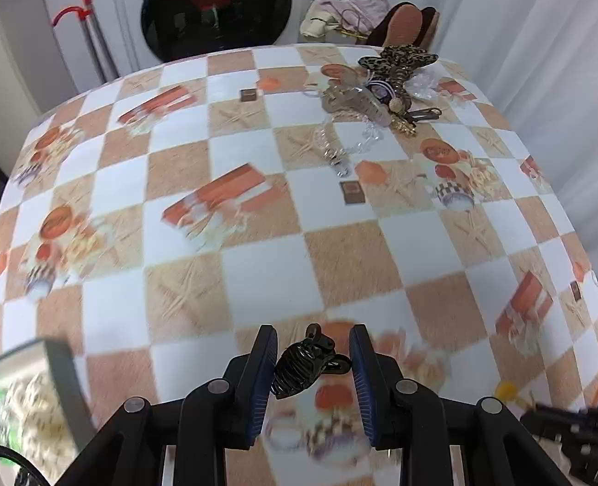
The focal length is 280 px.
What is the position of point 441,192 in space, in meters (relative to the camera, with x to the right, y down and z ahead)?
(0.143, -0.053, 0.258)

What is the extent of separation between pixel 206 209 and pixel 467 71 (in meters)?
0.755

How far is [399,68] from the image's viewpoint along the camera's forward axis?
1.051 feet

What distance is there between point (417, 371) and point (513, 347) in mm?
107

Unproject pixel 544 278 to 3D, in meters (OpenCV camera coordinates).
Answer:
(0.271, 0.035, 0.224)

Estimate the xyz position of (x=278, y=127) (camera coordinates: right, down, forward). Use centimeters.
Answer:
(-2.2, -12.1, 27.9)

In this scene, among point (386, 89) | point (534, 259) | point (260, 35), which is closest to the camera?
point (534, 259)

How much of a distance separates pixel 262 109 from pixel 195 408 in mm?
298

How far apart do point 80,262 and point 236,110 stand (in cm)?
22.5

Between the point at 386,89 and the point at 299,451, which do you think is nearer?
the point at 299,451

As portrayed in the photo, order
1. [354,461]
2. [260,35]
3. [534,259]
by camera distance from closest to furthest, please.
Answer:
[354,461]
[534,259]
[260,35]

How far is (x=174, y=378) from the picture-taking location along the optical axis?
0.168 meters

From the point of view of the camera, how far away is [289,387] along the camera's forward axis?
0.109 meters

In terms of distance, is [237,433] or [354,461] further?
[354,461]

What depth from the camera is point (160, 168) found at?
0.248 m

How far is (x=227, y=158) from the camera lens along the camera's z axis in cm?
25.6

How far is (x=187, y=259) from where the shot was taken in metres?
0.209

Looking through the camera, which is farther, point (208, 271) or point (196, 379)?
point (208, 271)

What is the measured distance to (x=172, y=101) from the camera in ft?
0.957

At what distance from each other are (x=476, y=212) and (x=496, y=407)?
24.7 cm

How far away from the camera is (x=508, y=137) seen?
330mm

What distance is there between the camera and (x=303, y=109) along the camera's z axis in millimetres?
295

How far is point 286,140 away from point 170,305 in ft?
0.611
